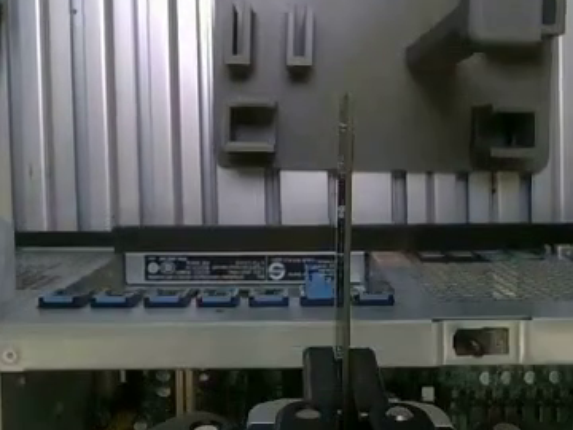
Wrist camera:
Camera-to-holder plate near (389, 72) range?
(A) 0.173 m
(B) 0.379 m
(C) 0.079 m
(D) 0.036 m
B

Please tell me the depth of the spot at pixel (462, 244) as seen from the camera.
(A) 0.377 m
(B) 1.962 m
(C) 1.132 m
(D) 0.653 m
A

Between the holder plate near (389, 72) and the spot at pixel (387, 340), how far is it?
(A) 0.774 m
(B) 0.205 m
(C) 0.398 m
B

